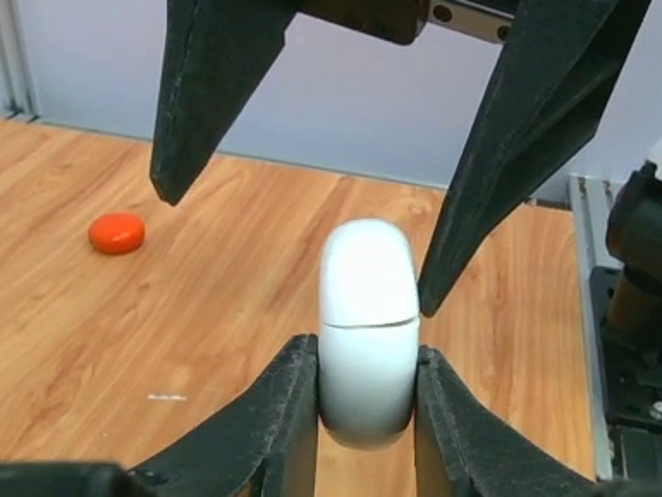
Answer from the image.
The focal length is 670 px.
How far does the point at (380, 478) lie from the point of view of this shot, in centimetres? 41.8 cm
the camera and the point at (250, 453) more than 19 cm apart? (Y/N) N
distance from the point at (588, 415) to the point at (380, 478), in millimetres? 166 mm
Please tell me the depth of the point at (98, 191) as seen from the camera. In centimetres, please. 71.5 cm
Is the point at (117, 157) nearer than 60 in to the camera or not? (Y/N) Y
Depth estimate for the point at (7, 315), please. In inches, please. 21.2 in
